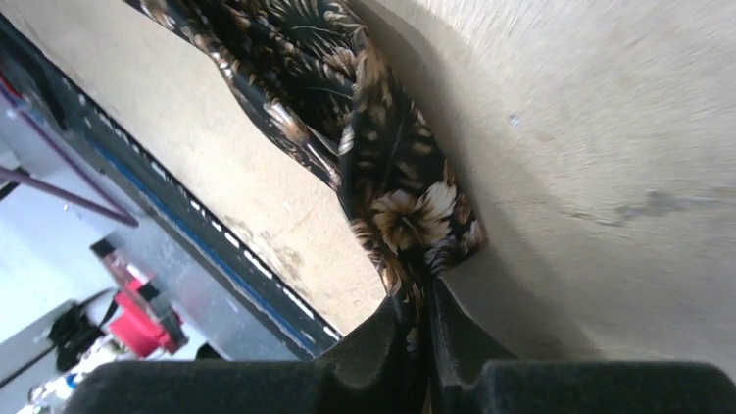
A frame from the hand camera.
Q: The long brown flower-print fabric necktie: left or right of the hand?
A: left
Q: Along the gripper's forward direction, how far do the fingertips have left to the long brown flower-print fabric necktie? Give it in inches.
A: 1.4
